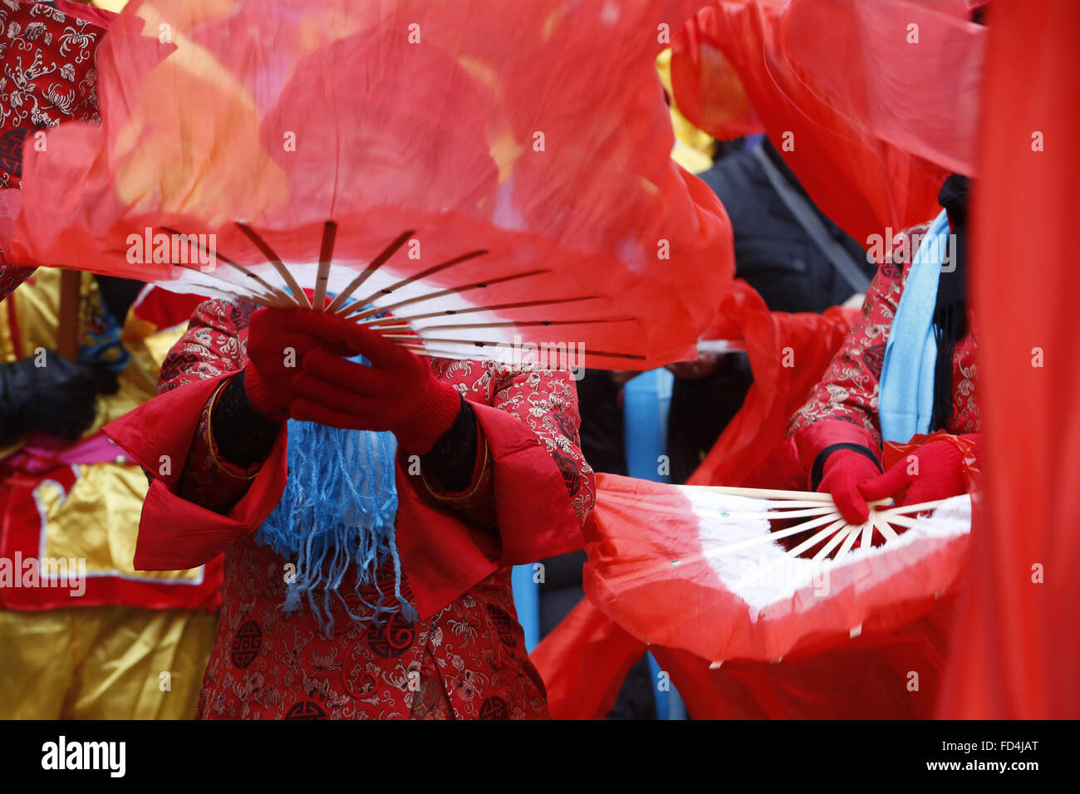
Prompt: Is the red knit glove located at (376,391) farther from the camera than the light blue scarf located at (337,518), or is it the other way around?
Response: The light blue scarf

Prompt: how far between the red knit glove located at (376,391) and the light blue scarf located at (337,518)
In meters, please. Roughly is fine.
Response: 0.3m

